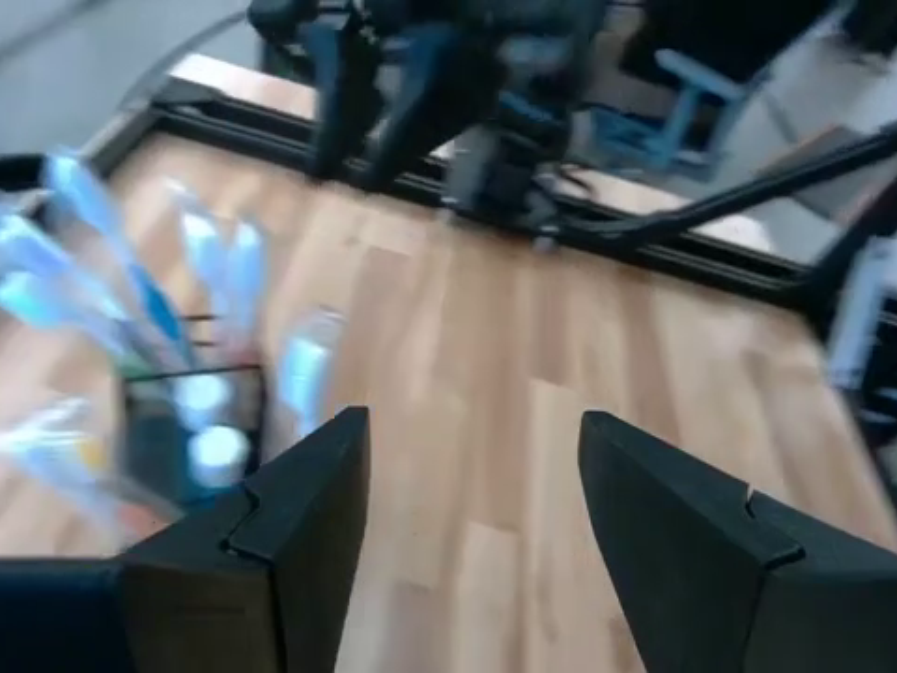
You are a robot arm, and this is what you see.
fingertip distance (the toothbrush at (81,195)) (cm)	22.7
